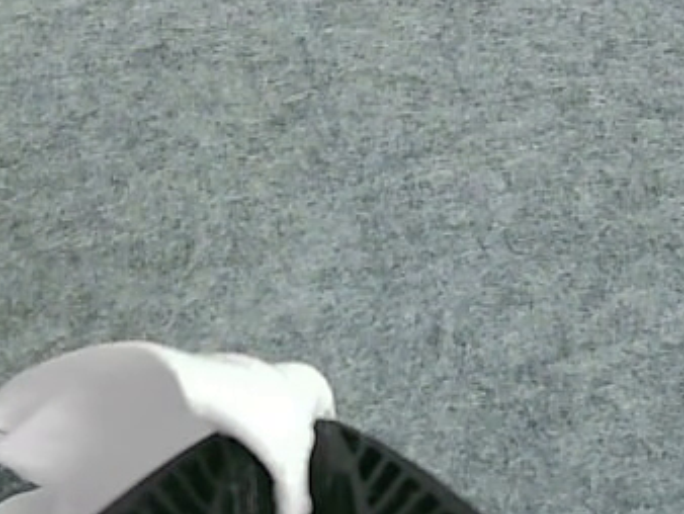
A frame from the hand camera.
Prompt: Let me know the depth of point (x=652, y=432).
A: 102 mm
B: 49 mm
C: 213 mm
Response: C

Prompt: Camera-to-point (x=237, y=17) range?
A: 295 mm
B: 1085 mm
C: 456 mm
D: 703 mm
Response: A

Prompt: Find the distance between point (x=237, y=17) and point (x=146, y=31).
A: 145 mm
B: 84 mm
C: 29 mm
D: 49 mm
Response: C

Prompt: Point (x=146, y=31): less than 700 mm from camera?
A: No
B: Yes
Response: B

Prompt: How far is point (x=614, y=177) from me, looking through this camera?
A: 507 mm
B: 258 mm
Response: B

Prompt: Estimate, in the real 3D scene, the distance from point (x=432, y=39) to point (x=579, y=290).
A: 101 mm
B: 63 mm
Response: A

Prompt: Between point (x=432, y=39) and point (x=579, y=290), which is further from where the shot was taken?
A: point (x=432, y=39)
B: point (x=579, y=290)
Response: A

